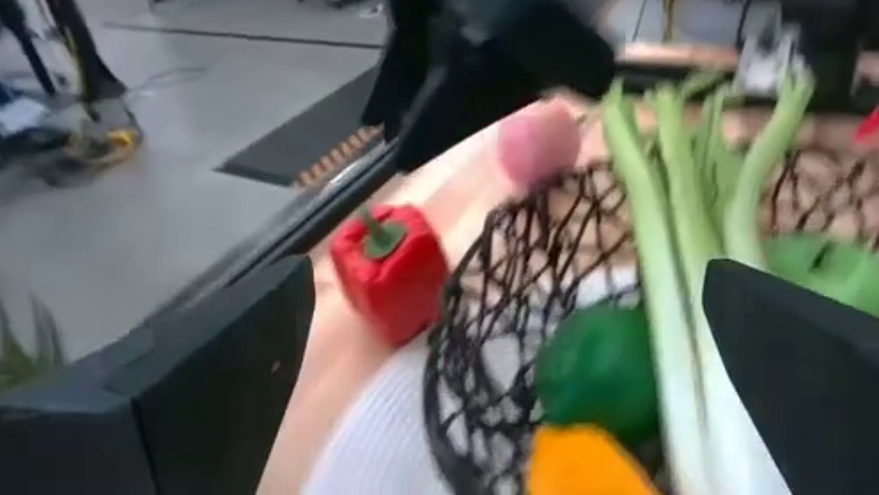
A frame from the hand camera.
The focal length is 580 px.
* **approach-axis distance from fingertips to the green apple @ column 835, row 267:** 14.7 cm.
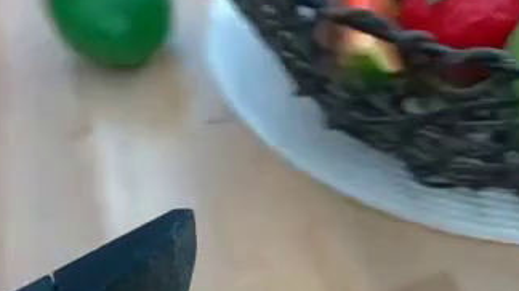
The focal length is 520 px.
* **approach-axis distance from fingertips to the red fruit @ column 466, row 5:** 16.2 cm.
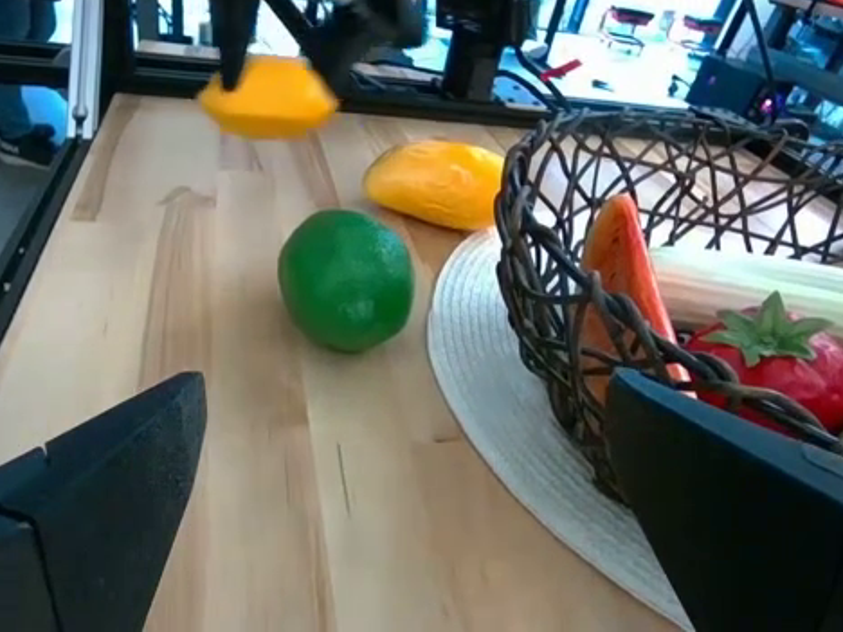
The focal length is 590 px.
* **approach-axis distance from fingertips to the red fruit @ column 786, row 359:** 11.7 cm.
